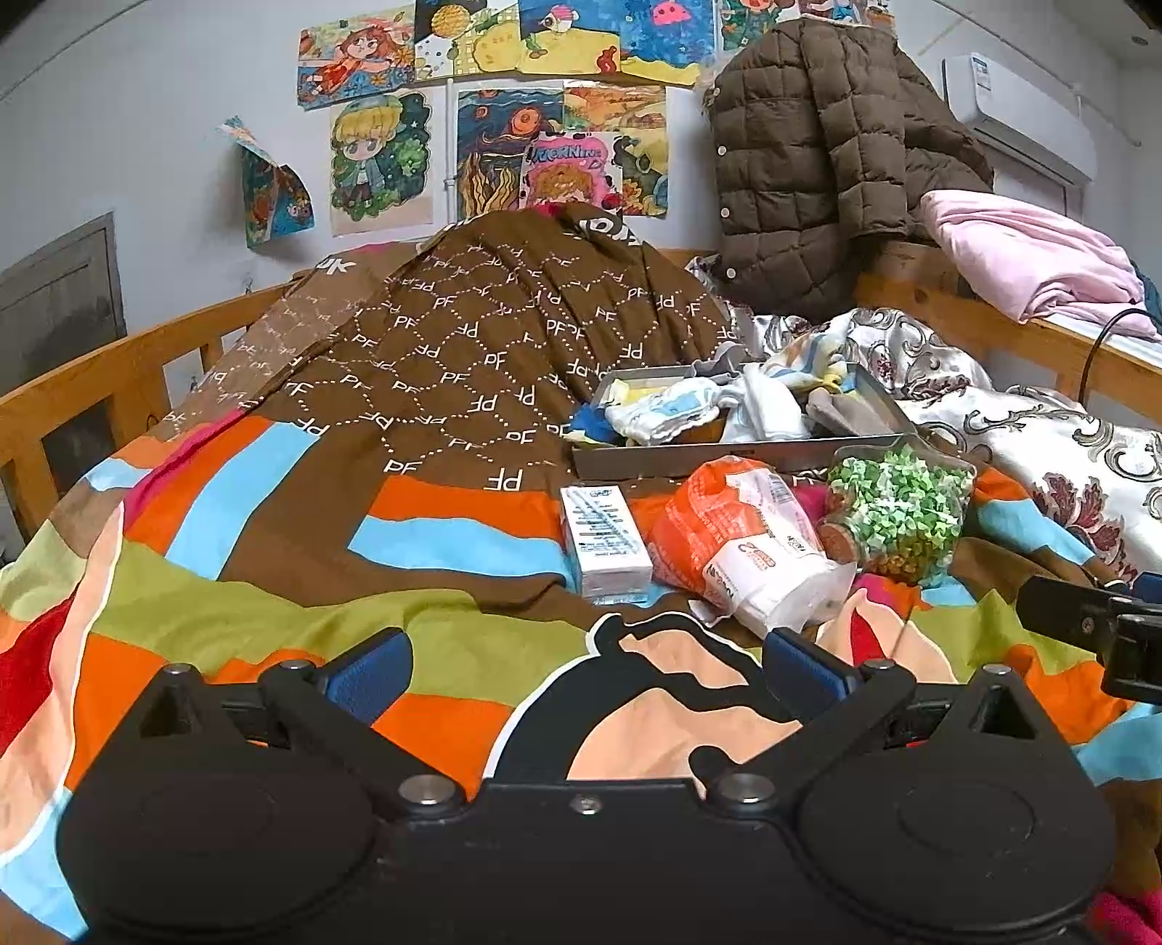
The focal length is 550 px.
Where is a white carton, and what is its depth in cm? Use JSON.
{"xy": [607, 542], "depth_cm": 41.0}
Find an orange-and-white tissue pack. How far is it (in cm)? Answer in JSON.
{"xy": [741, 542], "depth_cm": 35.1}
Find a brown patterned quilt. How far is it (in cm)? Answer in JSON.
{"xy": [494, 350], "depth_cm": 71.7}
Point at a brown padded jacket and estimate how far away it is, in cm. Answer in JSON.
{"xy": [821, 161], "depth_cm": 81.5}
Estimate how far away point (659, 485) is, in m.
0.531
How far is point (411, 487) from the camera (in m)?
0.475
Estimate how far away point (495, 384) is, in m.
0.669
